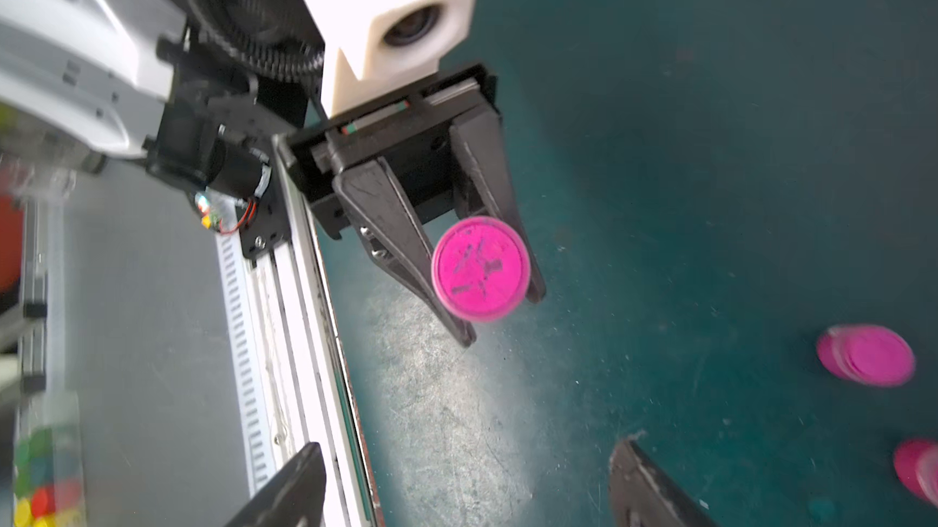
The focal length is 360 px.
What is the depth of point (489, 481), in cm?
32.3
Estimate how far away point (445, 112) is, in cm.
15.7
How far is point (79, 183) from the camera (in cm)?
65.4
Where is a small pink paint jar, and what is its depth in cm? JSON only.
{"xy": [864, 351], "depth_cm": 23.2}
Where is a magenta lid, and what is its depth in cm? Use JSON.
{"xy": [481, 259], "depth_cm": 11.9}
